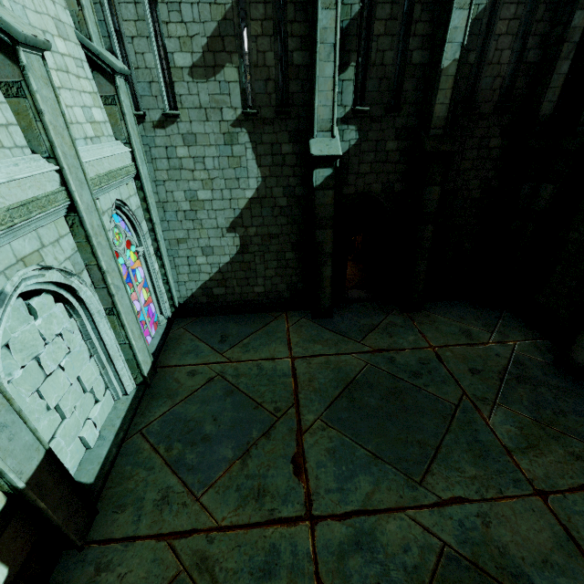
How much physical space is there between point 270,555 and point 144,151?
9738 millimetres

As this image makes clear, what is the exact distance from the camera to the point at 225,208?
9.10 meters

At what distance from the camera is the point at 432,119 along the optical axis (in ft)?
26.4

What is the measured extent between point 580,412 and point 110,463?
10518 mm

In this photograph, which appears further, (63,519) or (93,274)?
(93,274)

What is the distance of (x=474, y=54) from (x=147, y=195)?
31.7 feet

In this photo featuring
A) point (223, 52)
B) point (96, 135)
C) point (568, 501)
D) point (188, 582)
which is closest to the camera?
point (188, 582)

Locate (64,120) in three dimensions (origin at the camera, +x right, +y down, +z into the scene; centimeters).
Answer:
(-392, -295, 503)

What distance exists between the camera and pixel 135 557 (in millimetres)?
4734

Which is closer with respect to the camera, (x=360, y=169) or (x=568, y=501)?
(x=568, y=501)

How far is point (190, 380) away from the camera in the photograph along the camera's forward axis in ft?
26.0

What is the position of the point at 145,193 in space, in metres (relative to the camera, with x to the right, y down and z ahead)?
(-4.13, -2.77, 8.24)

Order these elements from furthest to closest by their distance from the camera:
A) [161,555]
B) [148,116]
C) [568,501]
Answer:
[148,116] > [568,501] > [161,555]

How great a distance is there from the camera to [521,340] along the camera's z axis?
903 cm

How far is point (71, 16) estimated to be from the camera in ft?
20.8

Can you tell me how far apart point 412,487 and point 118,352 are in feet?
22.8

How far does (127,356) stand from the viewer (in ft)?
23.5

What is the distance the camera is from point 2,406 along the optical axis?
3.60 metres

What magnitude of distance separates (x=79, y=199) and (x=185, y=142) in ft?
12.9

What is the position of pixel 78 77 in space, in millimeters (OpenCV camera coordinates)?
(-4629, -4669, 6344)

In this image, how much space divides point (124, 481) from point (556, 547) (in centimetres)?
767

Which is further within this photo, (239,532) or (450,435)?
(450,435)

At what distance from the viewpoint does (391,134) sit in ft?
28.1
